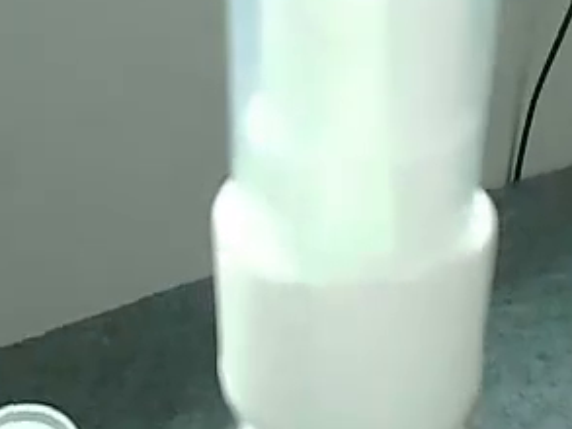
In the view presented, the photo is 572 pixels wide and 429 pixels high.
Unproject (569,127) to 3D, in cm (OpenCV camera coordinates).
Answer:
(17.3, -5.3, 53.6)

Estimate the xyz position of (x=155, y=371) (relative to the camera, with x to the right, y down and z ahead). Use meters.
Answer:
(-0.060, 0.072, 0.402)

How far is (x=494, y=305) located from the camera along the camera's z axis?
42.1cm

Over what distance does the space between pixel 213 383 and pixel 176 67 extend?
148 mm

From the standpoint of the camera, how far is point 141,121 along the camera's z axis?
426 mm

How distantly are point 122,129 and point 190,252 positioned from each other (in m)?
0.07

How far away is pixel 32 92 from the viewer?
0.40 metres

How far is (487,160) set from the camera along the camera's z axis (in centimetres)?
52.2

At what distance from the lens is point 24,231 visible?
0.42 m

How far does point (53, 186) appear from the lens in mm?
420

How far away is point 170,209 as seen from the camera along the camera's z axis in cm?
44.8

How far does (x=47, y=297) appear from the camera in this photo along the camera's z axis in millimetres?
438

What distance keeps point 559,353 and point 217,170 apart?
190mm

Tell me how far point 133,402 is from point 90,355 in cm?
4.6

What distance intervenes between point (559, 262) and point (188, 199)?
193mm

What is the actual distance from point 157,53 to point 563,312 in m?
0.22

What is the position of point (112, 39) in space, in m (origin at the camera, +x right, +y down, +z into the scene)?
(-0.076, -0.076, 0.406)

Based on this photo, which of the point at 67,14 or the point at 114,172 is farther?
the point at 114,172

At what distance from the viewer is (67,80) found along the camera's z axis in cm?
40.5
